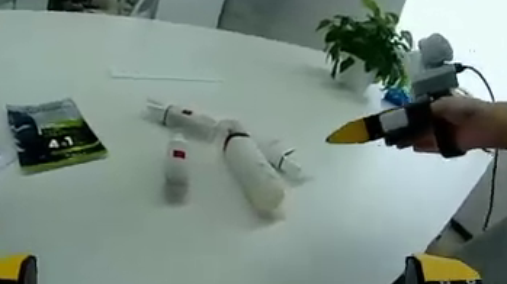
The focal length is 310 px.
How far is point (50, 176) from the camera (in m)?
0.317
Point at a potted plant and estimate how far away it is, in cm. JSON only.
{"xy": [371, 41], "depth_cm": 97.5}
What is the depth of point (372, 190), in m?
0.500
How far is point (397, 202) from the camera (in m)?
0.486
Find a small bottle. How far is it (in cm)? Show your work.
Position in the image: (191, 122)
Edge pixels: (147, 108), (213, 130)
Span in the image = √((213 - 147)² + (130 - 108)²) = 70 px
Physical span ≈ 11.7 cm
Depth = focal length · physical span / span in the image = 310 · 11.7 / 70 = 51.8 cm
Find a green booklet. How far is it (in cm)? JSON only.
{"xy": [54, 136], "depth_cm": 37.4}
